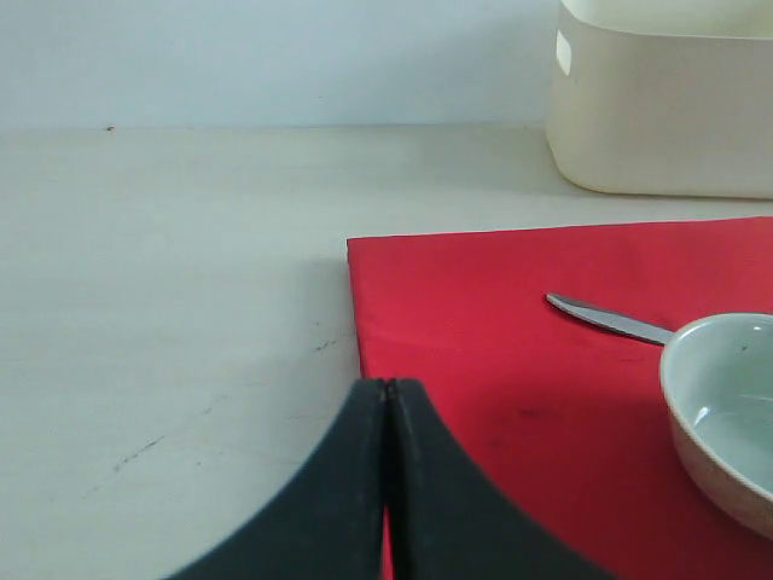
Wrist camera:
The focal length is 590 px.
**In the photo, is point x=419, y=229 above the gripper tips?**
Yes

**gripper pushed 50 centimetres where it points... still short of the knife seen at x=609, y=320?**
No

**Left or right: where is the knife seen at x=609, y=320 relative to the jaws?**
Right

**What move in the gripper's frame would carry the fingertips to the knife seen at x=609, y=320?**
13.6 centimetres to the right; 8.9 centimetres down; 22.9 centimetres forward

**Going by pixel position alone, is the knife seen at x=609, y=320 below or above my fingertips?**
Above

